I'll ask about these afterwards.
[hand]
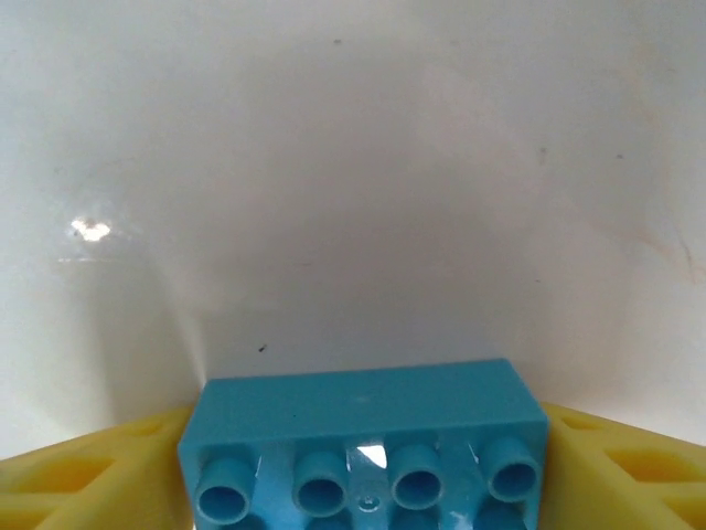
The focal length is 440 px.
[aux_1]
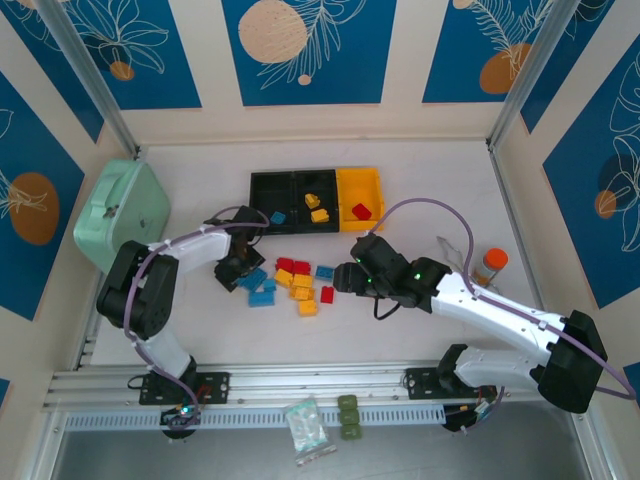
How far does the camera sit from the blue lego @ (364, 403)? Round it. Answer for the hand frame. 8cm.
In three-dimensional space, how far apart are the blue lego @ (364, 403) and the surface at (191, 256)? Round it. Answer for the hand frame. 4cm.
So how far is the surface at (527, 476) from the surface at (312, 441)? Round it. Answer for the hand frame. 4cm.
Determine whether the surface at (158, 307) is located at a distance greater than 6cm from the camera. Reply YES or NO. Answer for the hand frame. YES.
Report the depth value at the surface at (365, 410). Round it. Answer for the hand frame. 8cm.
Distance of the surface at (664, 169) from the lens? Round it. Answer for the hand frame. 8cm.
